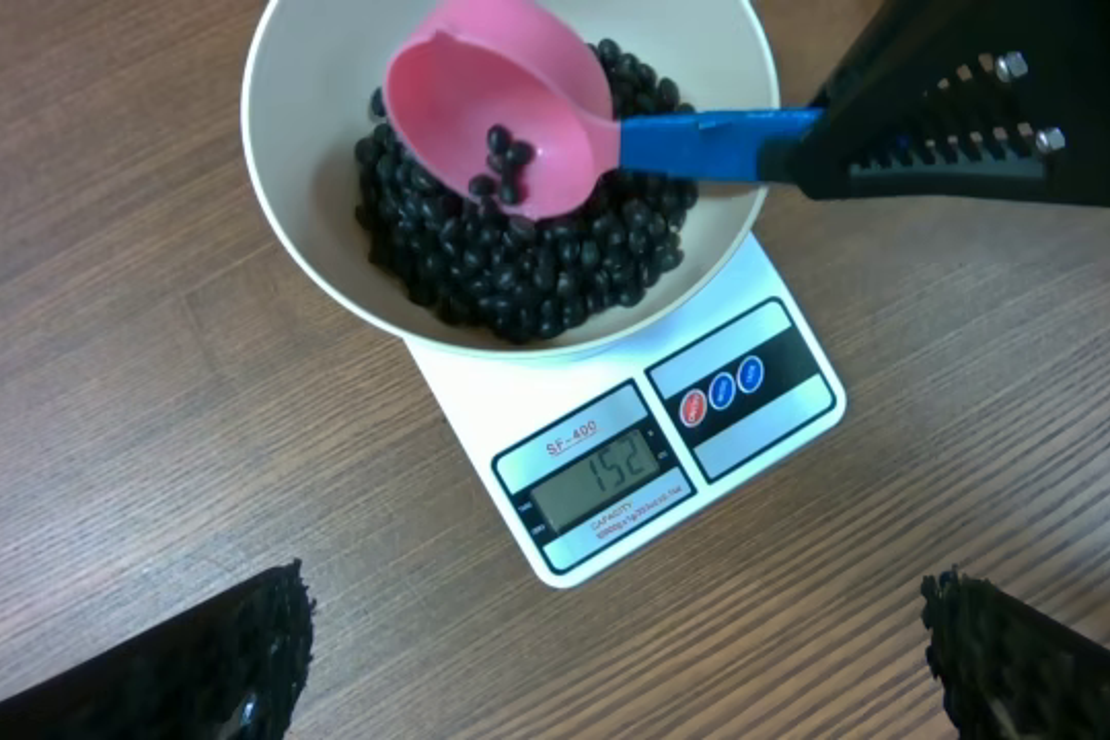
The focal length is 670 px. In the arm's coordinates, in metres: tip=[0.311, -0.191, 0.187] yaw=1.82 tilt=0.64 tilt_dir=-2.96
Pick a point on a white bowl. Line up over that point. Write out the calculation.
White bowl: at (325, 40)
Where the gripper would land: (608, 535)
Offset right in the picture: about -0.102 m
Offset up in the picture: about 0.169 m
Picture right, in the arm's axes = (cos(yaw), sin(yaw)) = (cos(1.82), sin(1.82)) = (-0.247, 0.969)
Picture up, in the arm's axes = (-sin(yaw), cos(yaw)) = (-0.969, -0.247)
Move = offset right * picture right + offset up * picture up = -0.102 * (-0.247, 0.969) + 0.169 * (-0.969, -0.247) = (-0.139, -0.141) m
Goal = tip + move = (0.311, -0.191) + (-0.139, -0.141) = (0.172, -0.332) m
Length of the move = sqrt((-0.139)^2 + (-0.141)^2) = 0.198 m
Lined up to begin with (within 0.02 m)? 0.198 >= 0.02, so no
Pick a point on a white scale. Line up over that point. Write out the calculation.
White scale: at (613, 438)
Where the gripper would land: (608, 535)
Offset right in the picture: about 0.001 m
Offset up in the picture: about 0.039 m
Picture right, in the arm's axes = (cos(yaw), sin(yaw)) = (cos(1.82), sin(1.82)) = (-0.247, 0.969)
Picture up, in the arm's axes = (-sin(yaw), cos(yaw)) = (-0.969, -0.247)
Move = offset right * picture right + offset up * picture up = 0.001 * (-0.247, 0.969) + 0.039 * (-0.969, -0.247) = (-0.038, -0.009) m
Goal = tip + move = (0.311, -0.191) + (-0.038, -0.009) = (0.273, -0.200) m
Length of the move = sqrt((-0.038)^2 + (-0.009)^2) = 0.039 m
Lined up to begin with (within 0.02 m)? 0.039 >= 0.02, so no
